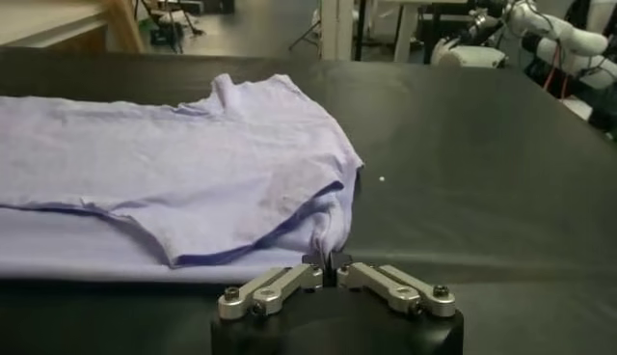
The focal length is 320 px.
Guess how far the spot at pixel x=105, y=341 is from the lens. 207 millimetres
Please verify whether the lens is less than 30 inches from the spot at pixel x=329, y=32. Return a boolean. False
